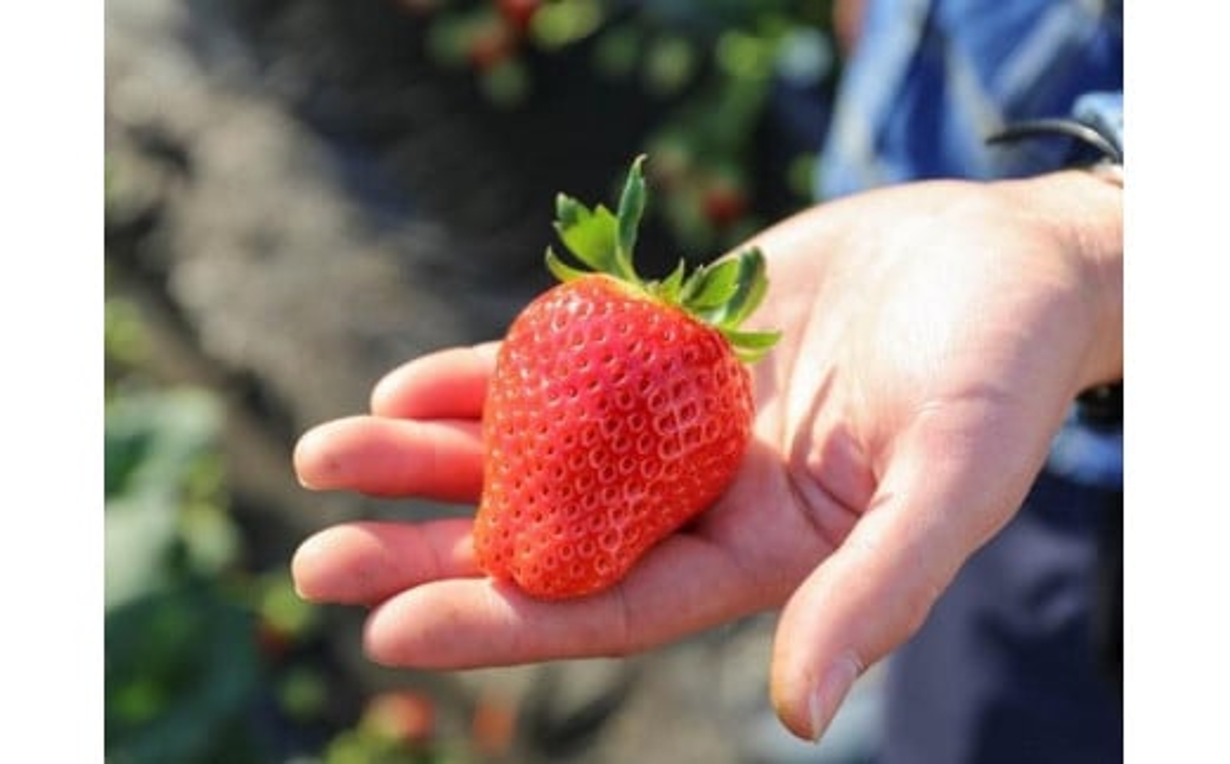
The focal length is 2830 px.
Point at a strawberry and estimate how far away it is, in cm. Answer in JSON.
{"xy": [611, 408], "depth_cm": 49.2}
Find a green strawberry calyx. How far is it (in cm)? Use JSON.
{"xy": [680, 287], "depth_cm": 50.6}
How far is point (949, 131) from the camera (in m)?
0.59
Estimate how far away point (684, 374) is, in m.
0.49
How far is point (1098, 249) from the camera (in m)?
0.52
